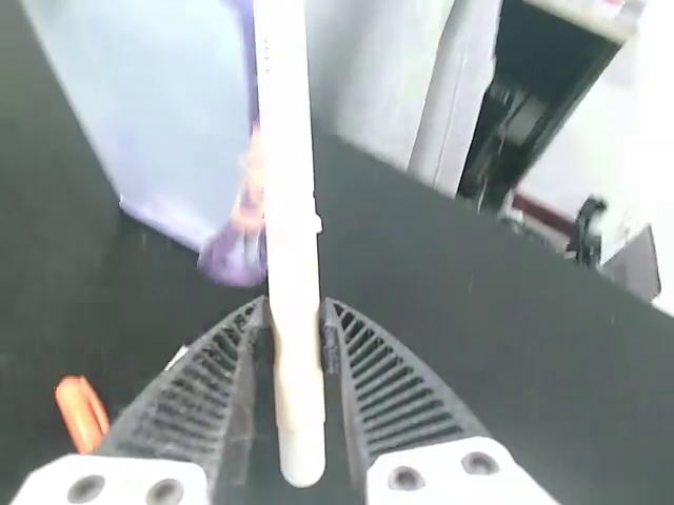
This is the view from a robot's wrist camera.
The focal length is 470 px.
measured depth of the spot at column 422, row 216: 454 mm.
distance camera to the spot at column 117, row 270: 317 mm.
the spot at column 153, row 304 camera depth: 304 mm.
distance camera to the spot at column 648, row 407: 356 mm.
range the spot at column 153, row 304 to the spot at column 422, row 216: 257 mm.
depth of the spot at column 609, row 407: 345 mm.
